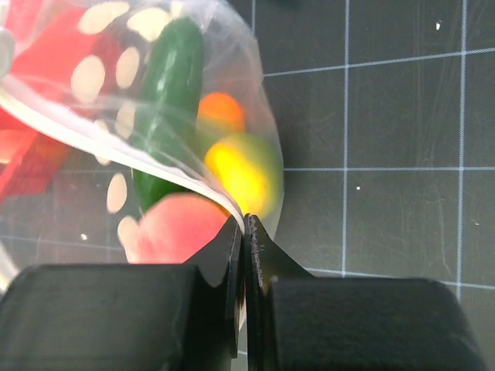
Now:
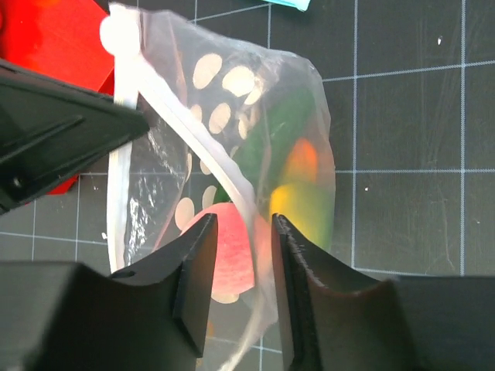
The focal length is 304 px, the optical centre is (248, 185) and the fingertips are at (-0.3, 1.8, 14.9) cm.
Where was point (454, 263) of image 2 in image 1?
[450, 268]
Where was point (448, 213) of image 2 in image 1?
[445, 214]
